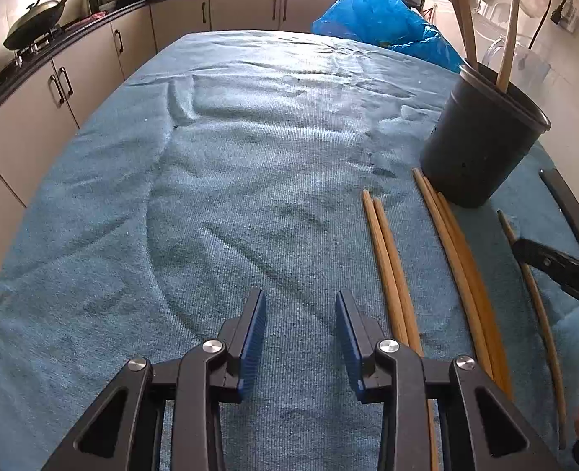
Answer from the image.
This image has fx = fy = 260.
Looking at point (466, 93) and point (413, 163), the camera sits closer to point (466, 93).
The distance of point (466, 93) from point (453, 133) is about 3.3 cm.
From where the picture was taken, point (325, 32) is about 48.7 cm away.
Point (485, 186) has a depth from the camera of 15.2 cm.
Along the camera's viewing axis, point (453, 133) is 14.8 cm out.
